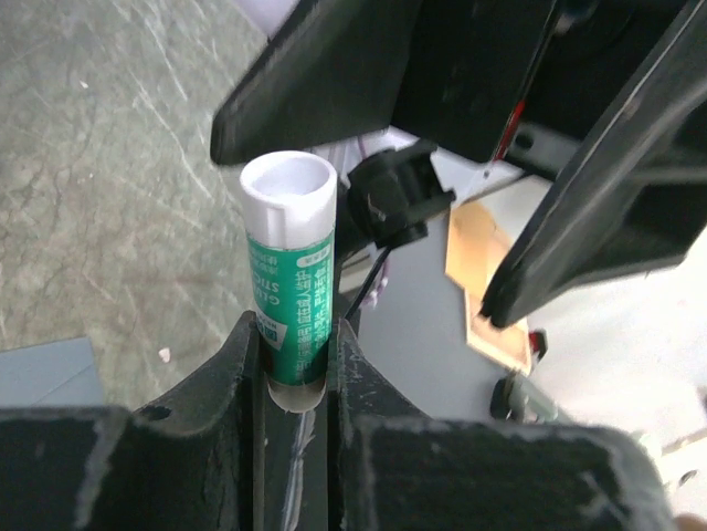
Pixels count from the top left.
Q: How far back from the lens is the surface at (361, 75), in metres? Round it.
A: 0.14 metres.
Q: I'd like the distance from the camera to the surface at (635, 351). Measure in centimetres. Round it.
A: 169 centimetres.
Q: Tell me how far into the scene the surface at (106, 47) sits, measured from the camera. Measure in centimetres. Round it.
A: 39 centimetres.
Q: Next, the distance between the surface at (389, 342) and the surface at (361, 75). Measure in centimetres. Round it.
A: 45 centimetres.
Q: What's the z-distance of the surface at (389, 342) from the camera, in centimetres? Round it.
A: 57 centimetres.
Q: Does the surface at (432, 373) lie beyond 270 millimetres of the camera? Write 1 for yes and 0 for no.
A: 1
